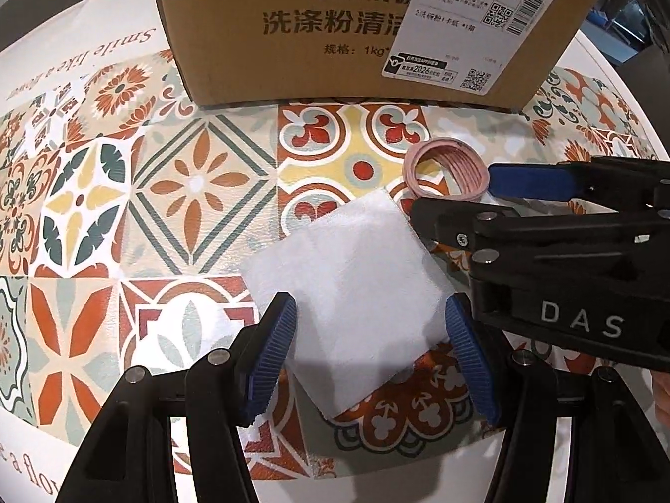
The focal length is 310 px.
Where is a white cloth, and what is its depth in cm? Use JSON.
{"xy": [370, 291], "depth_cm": 13.1}
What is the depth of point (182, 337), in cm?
11.1
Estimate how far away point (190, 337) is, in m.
0.112
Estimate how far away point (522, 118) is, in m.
0.205
